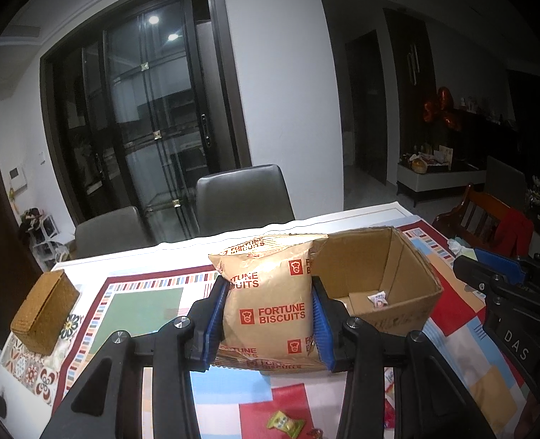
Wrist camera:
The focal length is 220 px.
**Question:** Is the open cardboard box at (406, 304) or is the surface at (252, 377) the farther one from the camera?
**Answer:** surface at (252, 377)

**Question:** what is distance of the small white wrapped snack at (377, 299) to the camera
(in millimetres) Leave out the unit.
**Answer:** 328

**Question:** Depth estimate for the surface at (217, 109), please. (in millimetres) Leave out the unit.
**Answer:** 1210

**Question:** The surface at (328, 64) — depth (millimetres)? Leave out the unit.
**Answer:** 1054

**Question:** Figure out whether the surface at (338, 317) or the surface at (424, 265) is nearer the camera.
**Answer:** surface at (338, 317)

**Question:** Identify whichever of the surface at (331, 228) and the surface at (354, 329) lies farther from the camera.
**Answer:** surface at (331, 228)

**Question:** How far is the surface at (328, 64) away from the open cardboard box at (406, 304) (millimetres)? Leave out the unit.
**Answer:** 1367

